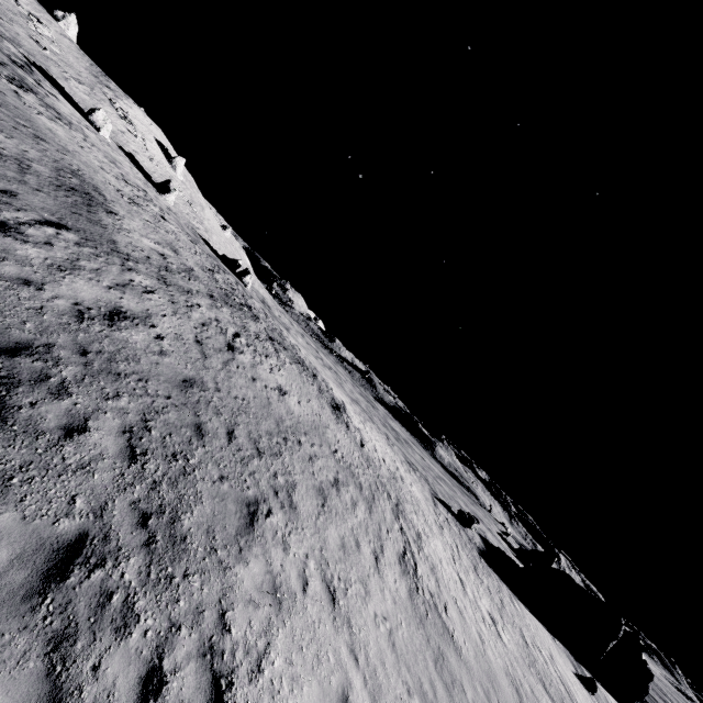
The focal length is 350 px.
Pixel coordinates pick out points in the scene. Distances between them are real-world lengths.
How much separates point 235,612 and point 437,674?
8.48 meters

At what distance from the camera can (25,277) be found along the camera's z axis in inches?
317

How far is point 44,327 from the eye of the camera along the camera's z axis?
745cm

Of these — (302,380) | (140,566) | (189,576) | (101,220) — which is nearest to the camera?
(140,566)

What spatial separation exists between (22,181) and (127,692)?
13708 mm

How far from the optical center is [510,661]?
17797 millimetres

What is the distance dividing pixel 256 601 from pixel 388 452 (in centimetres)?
2519

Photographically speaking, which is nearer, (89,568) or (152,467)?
(89,568)

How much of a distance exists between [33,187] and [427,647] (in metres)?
19.4

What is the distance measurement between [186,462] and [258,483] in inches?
88.3

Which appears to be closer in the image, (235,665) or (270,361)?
(235,665)

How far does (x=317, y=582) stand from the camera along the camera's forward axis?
28.2ft

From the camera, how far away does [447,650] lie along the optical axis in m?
12.4

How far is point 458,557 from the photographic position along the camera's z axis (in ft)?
77.1

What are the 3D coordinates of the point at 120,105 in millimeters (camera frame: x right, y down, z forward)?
(-34494, -36624, 52438)

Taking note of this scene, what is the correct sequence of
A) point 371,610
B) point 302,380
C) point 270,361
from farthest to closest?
point 302,380 > point 270,361 > point 371,610

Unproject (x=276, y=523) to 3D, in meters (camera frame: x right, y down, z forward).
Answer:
(-1.88, 4.29, 8.78)

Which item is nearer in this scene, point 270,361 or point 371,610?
point 371,610

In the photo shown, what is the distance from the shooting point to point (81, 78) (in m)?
45.2

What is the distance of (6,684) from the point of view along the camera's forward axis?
356 cm

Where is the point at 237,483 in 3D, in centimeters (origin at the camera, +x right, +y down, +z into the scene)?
(-280, 326, 866)

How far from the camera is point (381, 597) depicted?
36.1ft

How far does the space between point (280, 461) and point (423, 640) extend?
7481mm
